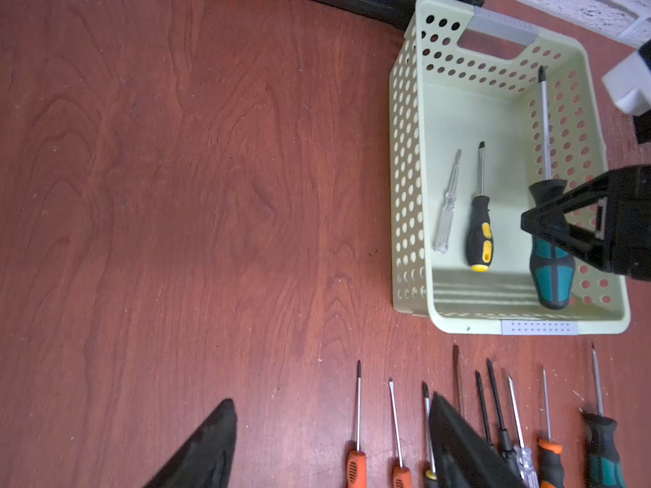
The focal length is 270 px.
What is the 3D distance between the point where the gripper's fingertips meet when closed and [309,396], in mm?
182

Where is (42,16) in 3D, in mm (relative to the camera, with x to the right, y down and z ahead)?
(-275, -209, 282)

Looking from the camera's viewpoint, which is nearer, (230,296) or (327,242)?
(230,296)

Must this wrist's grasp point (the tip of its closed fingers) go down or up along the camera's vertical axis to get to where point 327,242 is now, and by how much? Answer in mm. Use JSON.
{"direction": "up", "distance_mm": 53}

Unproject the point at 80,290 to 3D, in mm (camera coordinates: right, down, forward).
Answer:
(-208, 37, 241)

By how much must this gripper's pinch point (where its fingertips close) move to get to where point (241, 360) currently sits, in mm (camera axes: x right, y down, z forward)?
(-80, 48, 157)

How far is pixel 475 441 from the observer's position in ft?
0.224

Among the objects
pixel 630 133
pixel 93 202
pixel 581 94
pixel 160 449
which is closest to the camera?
pixel 160 449

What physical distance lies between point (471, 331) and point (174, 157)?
307mm

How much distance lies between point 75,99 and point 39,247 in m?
0.136

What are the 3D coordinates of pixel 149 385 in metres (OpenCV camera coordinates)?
(-0.147, 0.112, 0.236)

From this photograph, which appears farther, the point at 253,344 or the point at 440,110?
the point at 440,110

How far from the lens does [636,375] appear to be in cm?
32.7

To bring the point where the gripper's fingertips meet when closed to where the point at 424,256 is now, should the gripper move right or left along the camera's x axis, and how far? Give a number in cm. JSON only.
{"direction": "right", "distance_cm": 7.5}

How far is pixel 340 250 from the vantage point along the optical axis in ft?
0.946

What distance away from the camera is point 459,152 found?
335 millimetres

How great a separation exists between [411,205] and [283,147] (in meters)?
0.150

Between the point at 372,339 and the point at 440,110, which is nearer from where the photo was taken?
the point at 372,339

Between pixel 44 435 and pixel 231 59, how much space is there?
361 millimetres

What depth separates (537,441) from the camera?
0.941 ft

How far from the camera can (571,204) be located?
0.716 feet

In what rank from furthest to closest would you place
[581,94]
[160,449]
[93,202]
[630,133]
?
[630,133] > [581,94] > [93,202] > [160,449]

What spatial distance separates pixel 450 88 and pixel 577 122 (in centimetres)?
14.7

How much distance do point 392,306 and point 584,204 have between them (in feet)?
0.597

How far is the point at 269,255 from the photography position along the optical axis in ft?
0.901

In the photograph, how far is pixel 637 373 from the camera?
0.328m

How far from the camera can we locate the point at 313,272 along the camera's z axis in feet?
0.915
